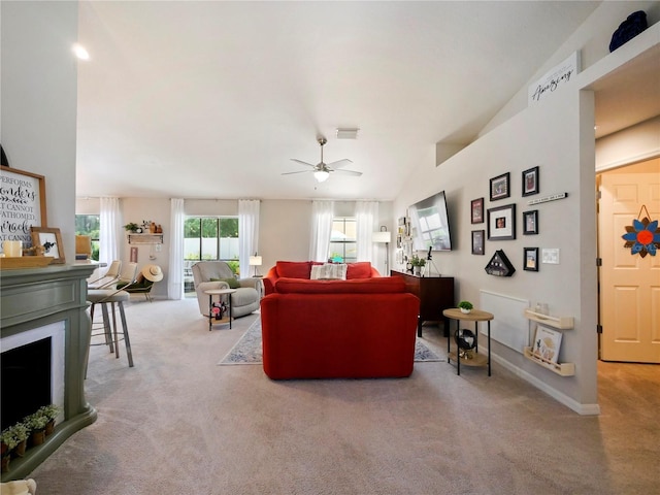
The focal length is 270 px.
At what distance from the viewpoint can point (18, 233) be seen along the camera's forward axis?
164 cm

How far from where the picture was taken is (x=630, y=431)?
1.80 metres

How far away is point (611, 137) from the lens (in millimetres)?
2734

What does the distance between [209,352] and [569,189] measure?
3781mm

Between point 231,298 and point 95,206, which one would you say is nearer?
point 231,298

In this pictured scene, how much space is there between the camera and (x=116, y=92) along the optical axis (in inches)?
129

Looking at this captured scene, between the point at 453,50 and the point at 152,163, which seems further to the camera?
the point at 152,163

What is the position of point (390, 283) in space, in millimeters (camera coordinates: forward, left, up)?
(2578, -566, -334)

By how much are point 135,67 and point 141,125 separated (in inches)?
45.6

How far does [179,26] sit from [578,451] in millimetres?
4298

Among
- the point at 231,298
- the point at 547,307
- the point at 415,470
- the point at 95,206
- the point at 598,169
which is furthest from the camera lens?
the point at 95,206

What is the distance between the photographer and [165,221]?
6.69 metres

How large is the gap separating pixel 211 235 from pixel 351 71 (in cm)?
529

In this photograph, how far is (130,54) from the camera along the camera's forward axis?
274 centimetres

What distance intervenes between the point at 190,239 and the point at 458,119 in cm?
627

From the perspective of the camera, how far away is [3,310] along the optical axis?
1394mm

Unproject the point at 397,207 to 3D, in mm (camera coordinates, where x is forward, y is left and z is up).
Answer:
(6477, -1593, 936)

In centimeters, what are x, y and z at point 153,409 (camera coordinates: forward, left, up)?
(204, 131, -121)

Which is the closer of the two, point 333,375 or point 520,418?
point 520,418

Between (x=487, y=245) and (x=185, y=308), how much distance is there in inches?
213

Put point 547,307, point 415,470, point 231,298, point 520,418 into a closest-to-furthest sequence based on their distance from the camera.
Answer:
point 415,470
point 520,418
point 547,307
point 231,298

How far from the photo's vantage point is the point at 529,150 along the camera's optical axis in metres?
2.50

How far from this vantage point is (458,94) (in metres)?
3.32
